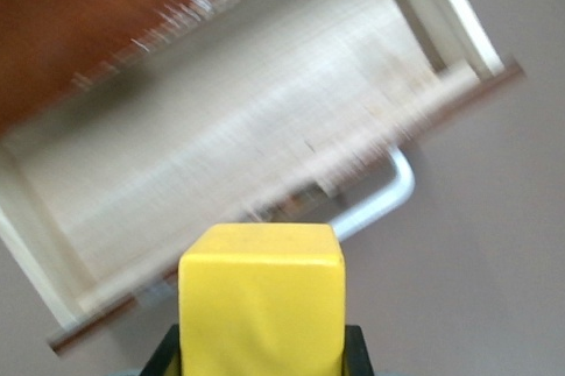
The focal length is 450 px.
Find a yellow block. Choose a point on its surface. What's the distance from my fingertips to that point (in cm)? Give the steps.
Where the fingertips would meet: at (267, 350), depth: about 16.4 cm
Yellow block: at (262, 289), depth: about 13.2 cm
Ahead = object depth - fingertip depth = 13.2 - 16.4 = -3.2 cm
Right of the fingertips: about 0.1 cm
Down from the fingertips: about -3.0 cm
Distance = sqrt(ahead^2 + right^2 + down^2) = sqrt((-3.2)^2 + 0.1^2 + (-3.0)^2) = 4.4 cm
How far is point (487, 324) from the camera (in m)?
0.463
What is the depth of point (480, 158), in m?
0.461
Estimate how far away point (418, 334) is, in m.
0.460
